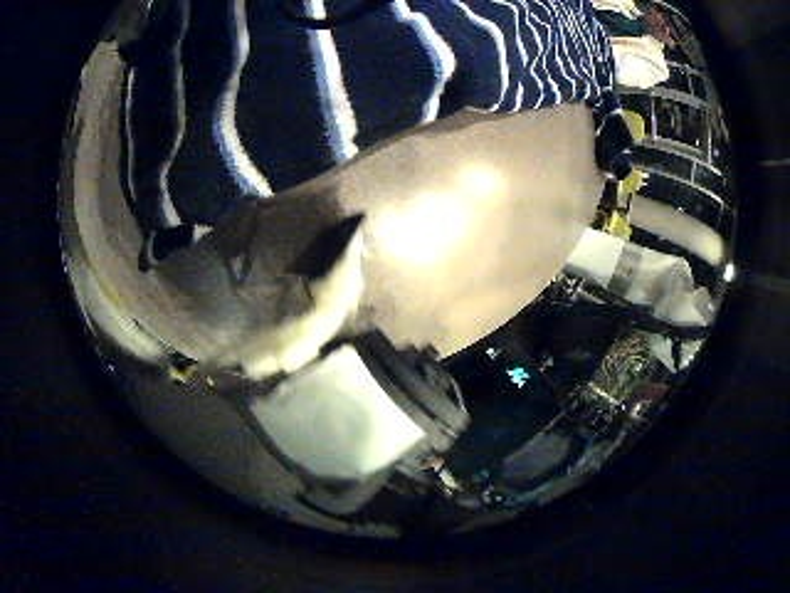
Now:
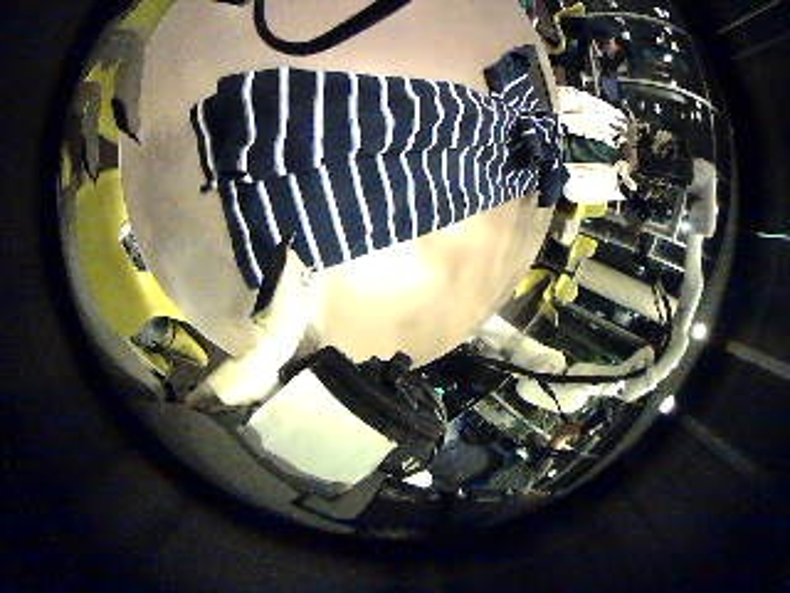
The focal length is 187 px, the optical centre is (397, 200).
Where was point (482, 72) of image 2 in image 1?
out of view
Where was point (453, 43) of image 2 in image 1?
out of view
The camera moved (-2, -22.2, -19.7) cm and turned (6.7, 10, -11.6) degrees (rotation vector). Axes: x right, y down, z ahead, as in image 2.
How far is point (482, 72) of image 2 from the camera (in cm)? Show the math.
Same point in image 1: out of view, so can't triangulate
Depth ≈ 22.7 cm
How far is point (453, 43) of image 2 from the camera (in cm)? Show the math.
Same point in image 1: out of view, so can't triangulate
Depth ≈ 19.4 cm
